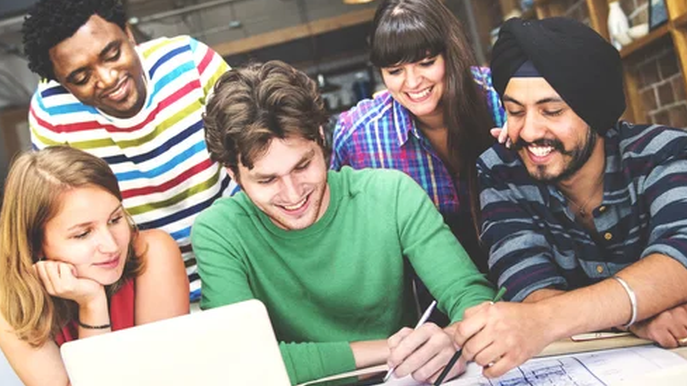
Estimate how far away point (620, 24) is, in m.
3.523
